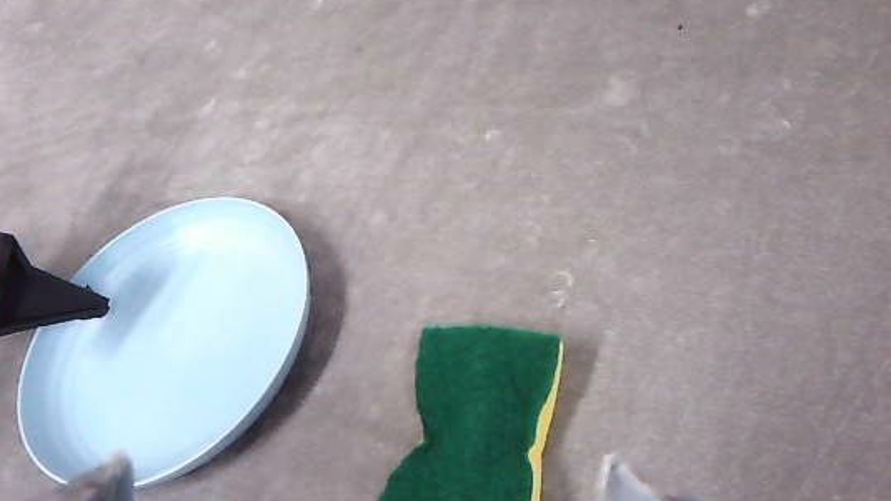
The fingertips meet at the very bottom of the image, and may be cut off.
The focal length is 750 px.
The left/right gap between the gripper fingers and the sponge measures 0.044 m to the right.
The sponge sits 0.322 m from the camera.
